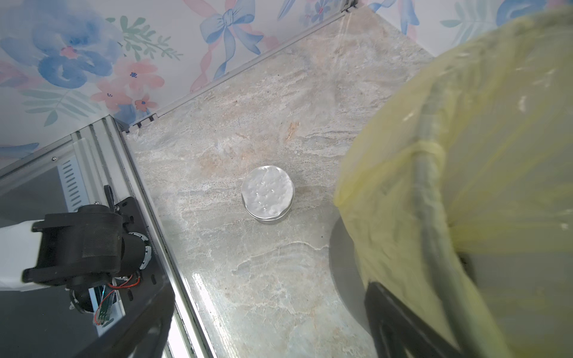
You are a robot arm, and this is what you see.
The depth at the apparently emptied jar is 315 mm.
The real-world width of the apparently emptied jar is close to 82 mm.
